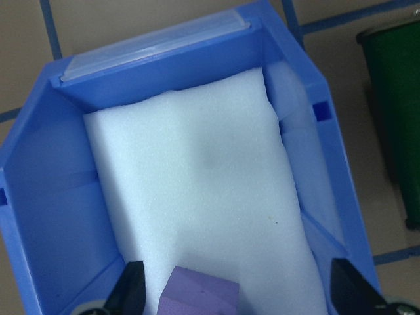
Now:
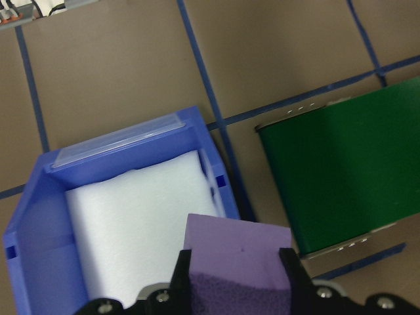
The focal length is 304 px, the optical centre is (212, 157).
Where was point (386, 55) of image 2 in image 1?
out of view
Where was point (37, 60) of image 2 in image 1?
out of view
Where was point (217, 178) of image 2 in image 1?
[315, 106]
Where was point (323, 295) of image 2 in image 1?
on the gripper
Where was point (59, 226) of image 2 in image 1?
[75, 161]
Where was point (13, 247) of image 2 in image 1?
[3, 191]
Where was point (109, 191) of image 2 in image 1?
[140, 118]
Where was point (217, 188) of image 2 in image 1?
[313, 122]
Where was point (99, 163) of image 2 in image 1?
[126, 77]
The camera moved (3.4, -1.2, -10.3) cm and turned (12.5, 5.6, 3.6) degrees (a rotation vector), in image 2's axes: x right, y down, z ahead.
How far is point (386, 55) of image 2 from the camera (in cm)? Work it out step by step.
In image 1: out of view, so can't triangulate
Depth by eye: about 43.7 cm
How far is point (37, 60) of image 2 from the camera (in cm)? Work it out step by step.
In image 1: out of view, so can't triangulate
Depth by eye: about 43.6 cm
